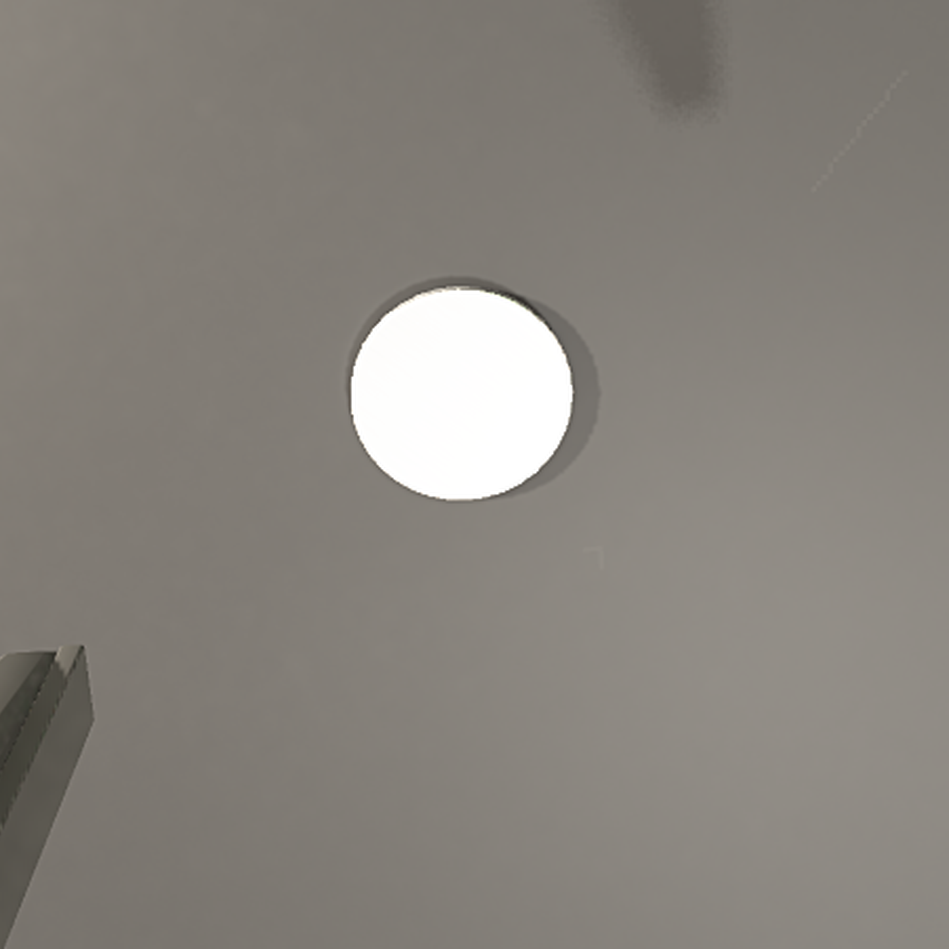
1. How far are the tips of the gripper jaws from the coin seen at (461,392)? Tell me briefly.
Straight-line range from the fingertips to the coin seen at (461,392): 56 millimeters.
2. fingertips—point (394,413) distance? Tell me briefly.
The distance from the fingertips to point (394,413) is 57 millimeters.
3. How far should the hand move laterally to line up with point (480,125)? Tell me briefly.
For the fingers to line up with point (480,125), the hand should shift 4 millimeters left.
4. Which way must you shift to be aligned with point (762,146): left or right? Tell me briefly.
To grasp point (762,146), the jaws have to slide right.
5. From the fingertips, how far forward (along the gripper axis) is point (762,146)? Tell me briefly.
The approach-axis offset between the TCP and point (762,146) is 58 millimeters.
